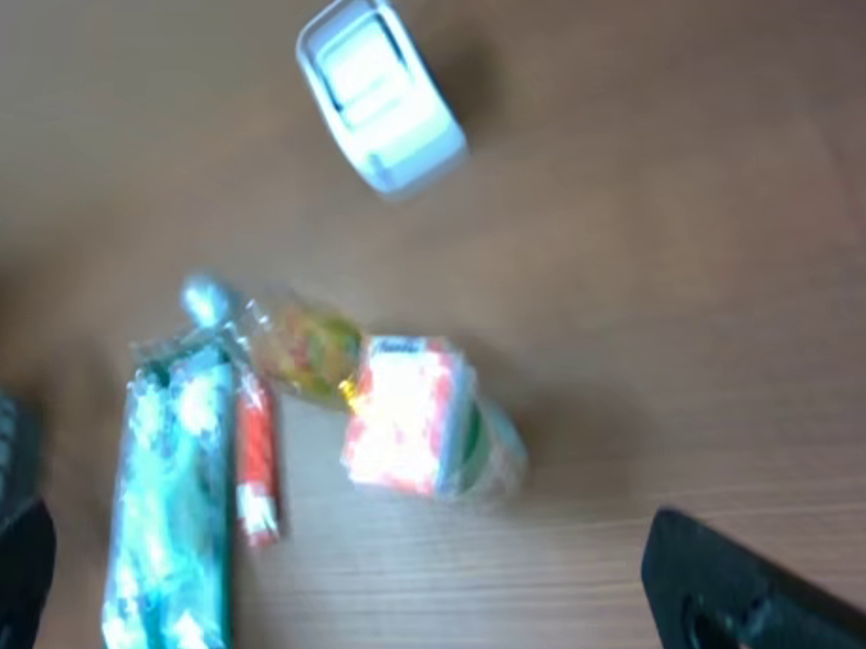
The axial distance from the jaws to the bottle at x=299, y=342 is 11.2 in.
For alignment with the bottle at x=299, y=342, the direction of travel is left.
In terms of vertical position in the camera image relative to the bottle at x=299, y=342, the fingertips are further down.
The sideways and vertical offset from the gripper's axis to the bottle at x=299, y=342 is 1.4 in to the left and 4.5 in down.
